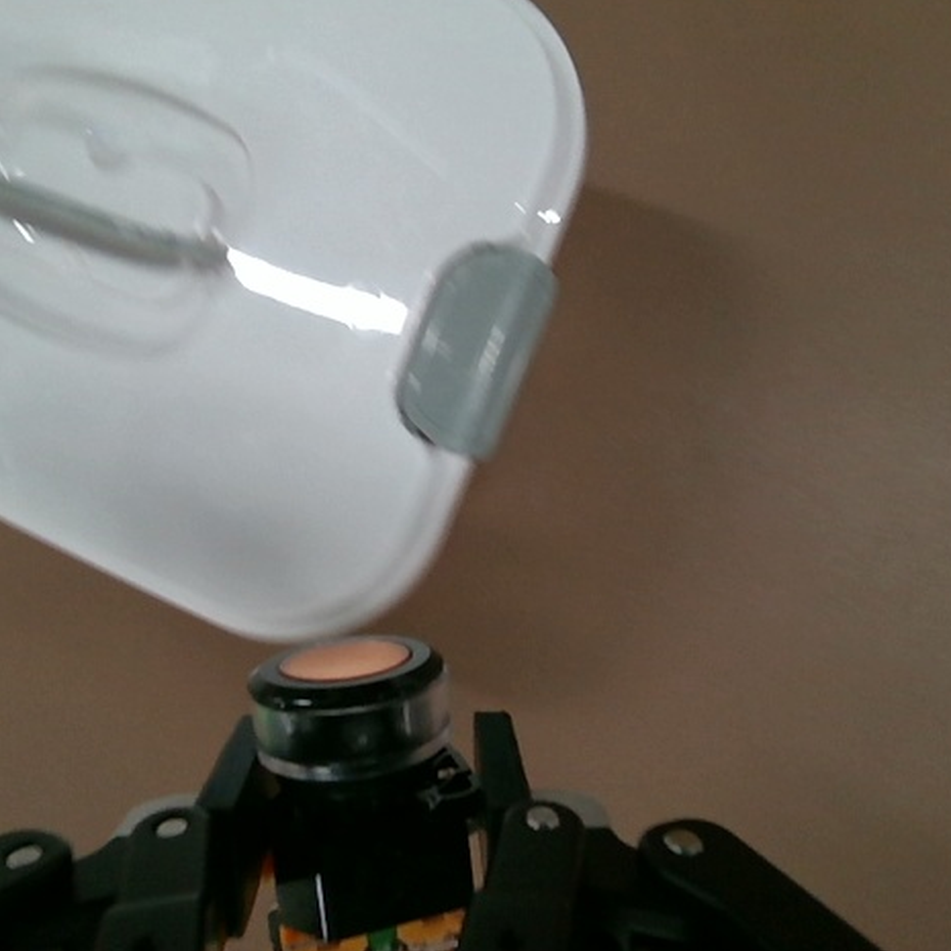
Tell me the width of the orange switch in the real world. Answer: approx. 33 mm
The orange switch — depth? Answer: approx. 127 mm
